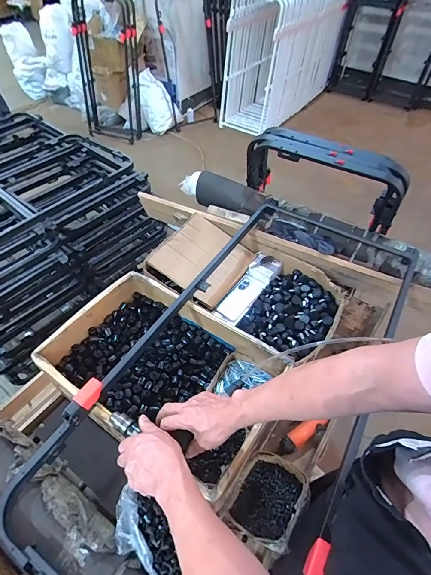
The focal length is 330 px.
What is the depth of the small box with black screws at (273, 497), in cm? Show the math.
Edge pixels: (284, 459), (251, 537)
Real span ≈ 18.3 cm
Span in pixels = √((284 - 251)² + (537 - 459)²) = 85 px
Distance from the camera = focal length × real span / span in pixels = 330 × 18.3 / 85 = 71.0 cm
